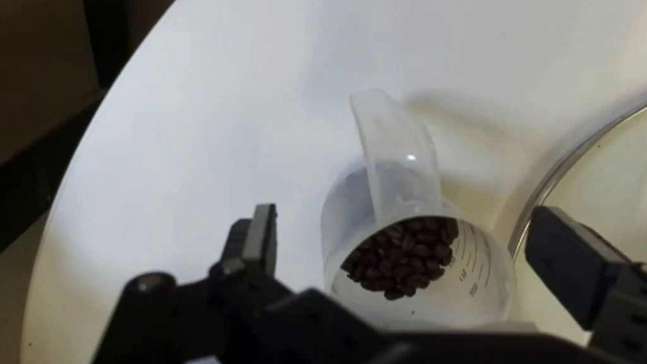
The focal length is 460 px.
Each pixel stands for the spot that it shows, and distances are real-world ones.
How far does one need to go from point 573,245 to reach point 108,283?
25.9 cm

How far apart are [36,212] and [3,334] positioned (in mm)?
1018

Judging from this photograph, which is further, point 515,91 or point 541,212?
point 515,91

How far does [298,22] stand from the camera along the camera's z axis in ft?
0.802

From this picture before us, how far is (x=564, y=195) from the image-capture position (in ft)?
0.935

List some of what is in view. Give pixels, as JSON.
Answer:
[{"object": "see-through jug", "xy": [476, 300]}]

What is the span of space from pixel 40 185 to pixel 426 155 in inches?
18.47

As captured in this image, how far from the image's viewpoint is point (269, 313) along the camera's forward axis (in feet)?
0.312

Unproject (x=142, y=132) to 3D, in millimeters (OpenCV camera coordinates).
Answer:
(-102, -28, 256)

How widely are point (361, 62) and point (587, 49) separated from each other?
129 mm

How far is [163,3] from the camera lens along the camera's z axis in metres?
1.009

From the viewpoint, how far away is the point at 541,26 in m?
0.256

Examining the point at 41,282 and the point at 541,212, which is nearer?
the point at 541,212

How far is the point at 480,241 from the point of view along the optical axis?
9.79 inches

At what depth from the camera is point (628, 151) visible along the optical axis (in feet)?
0.917

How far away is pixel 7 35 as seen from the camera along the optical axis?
982 mm

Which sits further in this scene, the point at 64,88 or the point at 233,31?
the point at 64,88

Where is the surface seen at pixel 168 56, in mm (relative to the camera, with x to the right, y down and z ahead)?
(-83, -68, 244)
